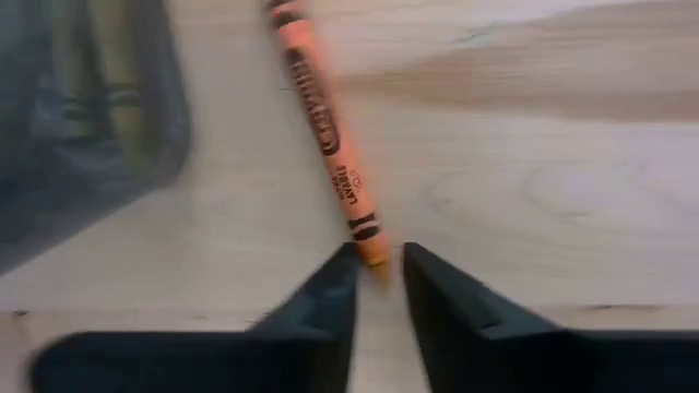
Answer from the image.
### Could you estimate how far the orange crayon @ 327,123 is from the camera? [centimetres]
9.5 cm

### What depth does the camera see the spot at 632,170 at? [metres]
0.091 m

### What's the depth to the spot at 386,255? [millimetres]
105 mm

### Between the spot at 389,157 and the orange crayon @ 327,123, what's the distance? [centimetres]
2.0 cm

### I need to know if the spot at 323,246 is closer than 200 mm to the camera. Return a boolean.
True

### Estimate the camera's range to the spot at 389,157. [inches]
4.0 in

